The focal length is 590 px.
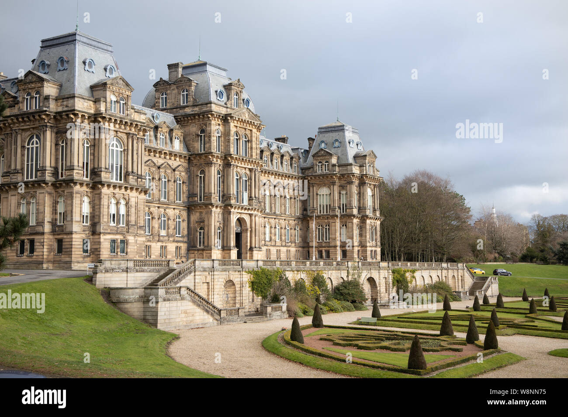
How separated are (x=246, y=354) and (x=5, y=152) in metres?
33.3

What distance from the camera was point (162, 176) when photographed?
65.8m

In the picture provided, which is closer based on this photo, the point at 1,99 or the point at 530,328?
the point at 1,99

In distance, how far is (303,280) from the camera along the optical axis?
6066 centimetres

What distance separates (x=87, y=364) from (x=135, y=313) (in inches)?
645

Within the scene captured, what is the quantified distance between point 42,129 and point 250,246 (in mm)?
28015

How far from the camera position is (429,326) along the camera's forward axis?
157 ft

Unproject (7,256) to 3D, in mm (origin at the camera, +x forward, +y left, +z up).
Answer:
(50219, 23559, -4072)

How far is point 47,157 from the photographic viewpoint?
49844mm

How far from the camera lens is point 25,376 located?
1506 cm

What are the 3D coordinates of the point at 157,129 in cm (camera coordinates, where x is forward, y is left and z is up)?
(6512, 1401, 875)

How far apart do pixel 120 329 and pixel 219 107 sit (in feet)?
116

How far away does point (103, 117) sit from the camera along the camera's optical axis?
5091 centimetres

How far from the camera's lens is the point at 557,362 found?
31531 millimetres

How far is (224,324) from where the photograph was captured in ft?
153

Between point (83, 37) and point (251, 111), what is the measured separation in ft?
73.4

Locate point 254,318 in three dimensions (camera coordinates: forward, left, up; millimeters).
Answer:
(50438, 2484, -9394)
